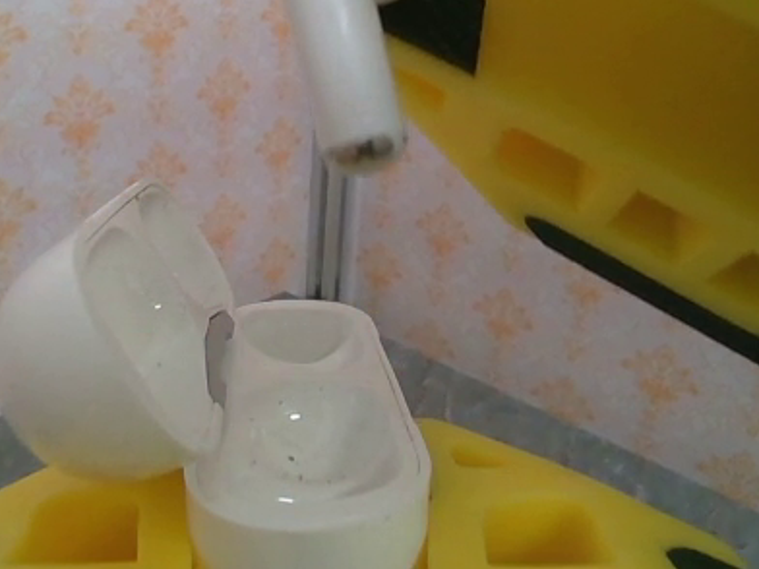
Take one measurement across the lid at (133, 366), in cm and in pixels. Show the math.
Real size ≈ 2.1 cm
Opposite edges: (48, 250), (198, 455)
Apparent size = √((198 - 48)² + (455 - 250)²) = 254 px
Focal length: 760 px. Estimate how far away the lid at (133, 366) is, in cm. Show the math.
Distance = focal length · real size / apparent size = 760 · 2.1 / 254 = 6.3 cm
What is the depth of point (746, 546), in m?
0.484
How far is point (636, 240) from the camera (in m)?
0.075
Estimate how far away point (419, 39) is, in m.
0.068
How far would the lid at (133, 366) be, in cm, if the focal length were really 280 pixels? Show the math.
Distance = focal length · real size / apparent size = 280 · 2.1 / 254 = 2.3 cm
